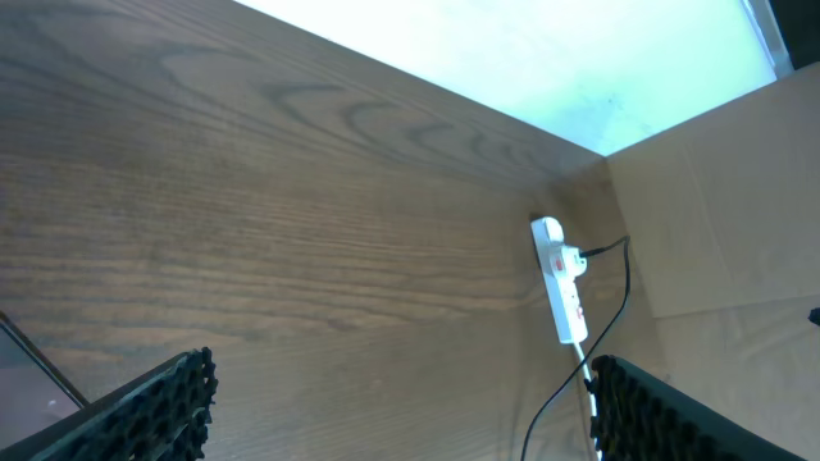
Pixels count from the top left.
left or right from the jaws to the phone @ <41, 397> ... Left
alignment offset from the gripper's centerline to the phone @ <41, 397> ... 22.2 cm to the left, 12.7 cm down
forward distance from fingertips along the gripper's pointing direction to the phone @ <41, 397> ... 10.7 cm
